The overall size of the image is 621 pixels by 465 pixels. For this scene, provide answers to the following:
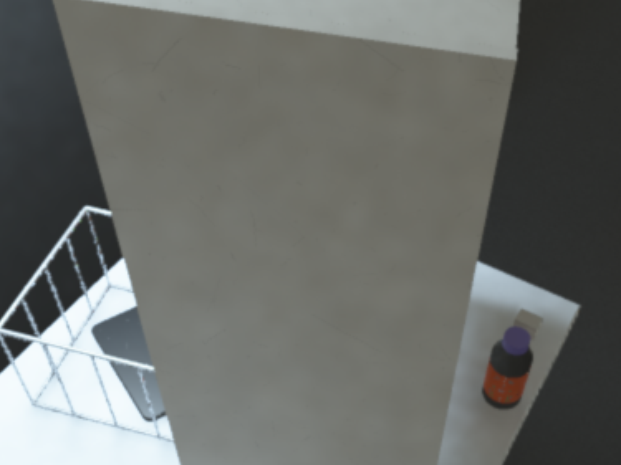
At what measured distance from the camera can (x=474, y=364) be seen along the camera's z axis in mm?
1024

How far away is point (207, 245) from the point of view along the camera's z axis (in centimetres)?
45.5

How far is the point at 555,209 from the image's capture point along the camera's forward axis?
2.400 meters

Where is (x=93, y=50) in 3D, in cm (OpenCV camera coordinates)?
(-8.9, -7.6, 37.8)

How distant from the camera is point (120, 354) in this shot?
1.038 meters

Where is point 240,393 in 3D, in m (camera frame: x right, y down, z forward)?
(-0.044, 0.103, 0.553)

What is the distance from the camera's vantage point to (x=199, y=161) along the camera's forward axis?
412 mm

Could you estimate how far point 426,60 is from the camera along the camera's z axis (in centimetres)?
34.4

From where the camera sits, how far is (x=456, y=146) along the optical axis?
1.220 ft

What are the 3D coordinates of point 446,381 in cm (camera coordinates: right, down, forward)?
(8.1, 8.9, 50.1)

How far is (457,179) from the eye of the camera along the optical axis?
1.264ft

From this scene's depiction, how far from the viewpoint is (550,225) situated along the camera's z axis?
2354mm
